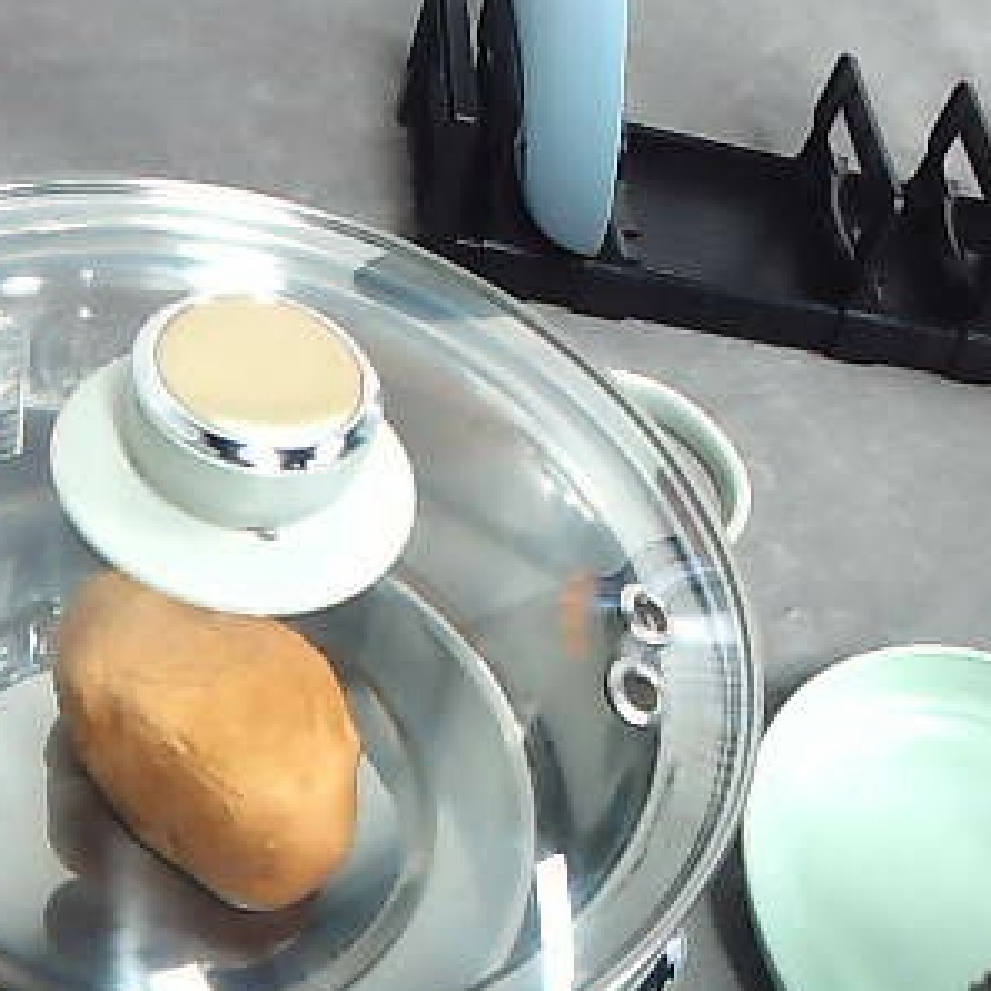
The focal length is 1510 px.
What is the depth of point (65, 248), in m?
0.372
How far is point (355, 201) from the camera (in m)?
0.641
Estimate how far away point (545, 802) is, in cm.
40.3
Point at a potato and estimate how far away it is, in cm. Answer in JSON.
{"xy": [208, 725], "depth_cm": 33.7}
